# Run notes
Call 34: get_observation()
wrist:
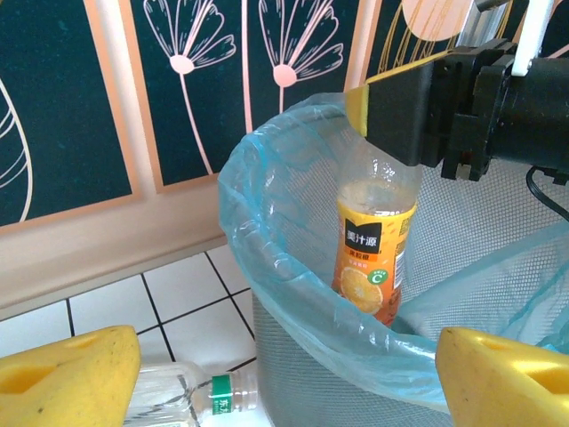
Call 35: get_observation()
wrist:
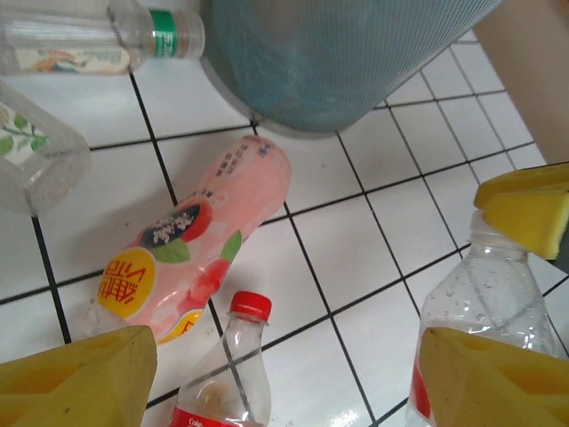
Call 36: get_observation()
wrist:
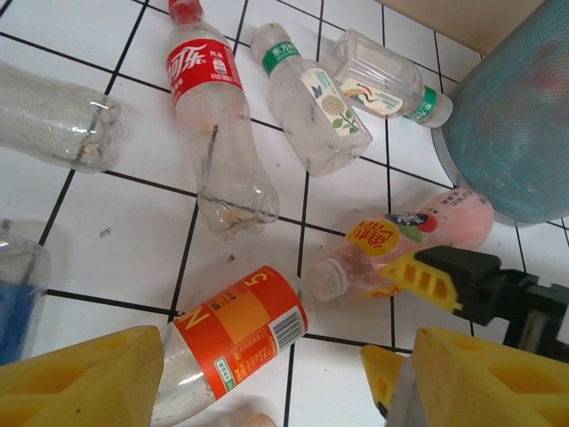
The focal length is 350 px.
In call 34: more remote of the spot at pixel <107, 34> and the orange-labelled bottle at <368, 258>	The spot at pixel <107, 34>.
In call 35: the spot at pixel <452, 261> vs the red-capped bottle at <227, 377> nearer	The red-capped bottle at <227, 377>.
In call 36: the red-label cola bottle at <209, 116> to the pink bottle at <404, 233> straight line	19 cm.
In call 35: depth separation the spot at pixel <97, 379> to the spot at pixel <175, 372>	19 cm.
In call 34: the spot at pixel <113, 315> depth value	46 cm.
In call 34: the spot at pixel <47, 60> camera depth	35 cm.
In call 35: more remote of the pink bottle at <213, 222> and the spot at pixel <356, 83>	The spot at pixel <356, 83>.
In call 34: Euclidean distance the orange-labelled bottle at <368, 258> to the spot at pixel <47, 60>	37 cm.
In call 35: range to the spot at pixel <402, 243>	39 cm.
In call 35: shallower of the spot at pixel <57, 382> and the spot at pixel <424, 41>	The spot at pixel <57, 382>.
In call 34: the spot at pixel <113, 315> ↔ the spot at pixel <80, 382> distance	45 cm.
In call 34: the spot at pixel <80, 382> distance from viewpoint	7 cm.
